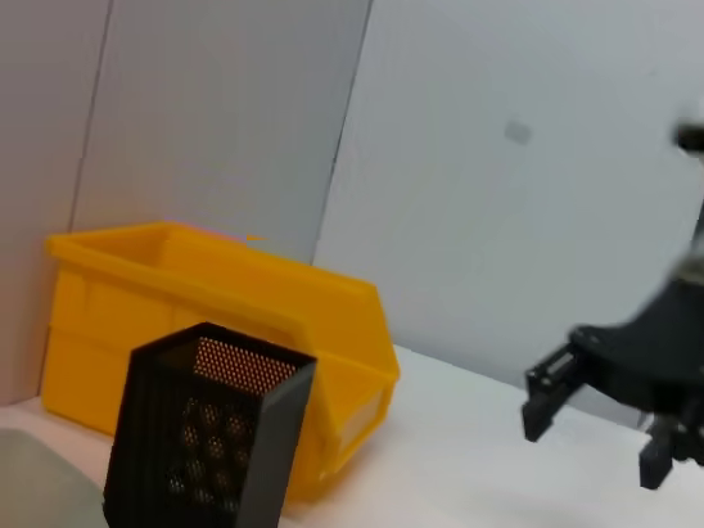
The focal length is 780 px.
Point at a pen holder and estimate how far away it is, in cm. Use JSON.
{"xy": [207, 438], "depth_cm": 37.0}
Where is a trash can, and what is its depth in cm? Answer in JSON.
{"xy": [220, 310], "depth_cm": 46.9}
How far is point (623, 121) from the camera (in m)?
0.814
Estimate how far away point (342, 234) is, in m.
0.899
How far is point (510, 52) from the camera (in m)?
0.836
